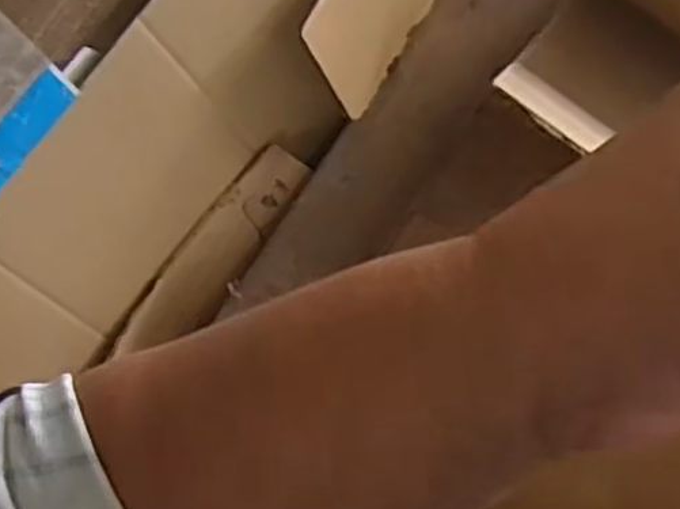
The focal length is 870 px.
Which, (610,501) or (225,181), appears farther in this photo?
(225,181)

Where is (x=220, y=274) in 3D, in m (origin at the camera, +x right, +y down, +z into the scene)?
(-0.098, 0.017, 0.702)

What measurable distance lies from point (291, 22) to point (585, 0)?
0.811 ft

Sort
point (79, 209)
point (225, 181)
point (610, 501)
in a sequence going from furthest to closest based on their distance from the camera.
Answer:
point (225, 181)
point (79, 209)
point (610, 501)

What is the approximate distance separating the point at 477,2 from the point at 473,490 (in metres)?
0.631

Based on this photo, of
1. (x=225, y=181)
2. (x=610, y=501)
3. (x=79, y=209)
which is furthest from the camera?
(x=225, y=181)

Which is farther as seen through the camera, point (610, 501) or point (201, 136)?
point (201, 136)

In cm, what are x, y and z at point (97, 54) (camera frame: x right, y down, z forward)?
(-16.7, -13.7, 59.3)

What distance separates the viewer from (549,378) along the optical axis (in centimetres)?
18.0

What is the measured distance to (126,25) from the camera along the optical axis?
603 mm

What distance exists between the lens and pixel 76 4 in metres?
0.580

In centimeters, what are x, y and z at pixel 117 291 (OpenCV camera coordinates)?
(-17.4, 2.8, 66.6)

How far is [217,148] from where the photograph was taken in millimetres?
684

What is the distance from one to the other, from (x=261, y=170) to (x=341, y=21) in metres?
0.130

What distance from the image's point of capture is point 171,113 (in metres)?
0.643

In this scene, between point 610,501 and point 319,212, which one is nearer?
point 610,501

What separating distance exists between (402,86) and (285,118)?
0.334 ft

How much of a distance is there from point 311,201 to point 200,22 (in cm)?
16.6

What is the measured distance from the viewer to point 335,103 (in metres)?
0.712

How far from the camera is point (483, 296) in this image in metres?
0.181

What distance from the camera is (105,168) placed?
627mm

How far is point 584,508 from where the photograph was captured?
0.398 meters

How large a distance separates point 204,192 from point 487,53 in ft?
0.869
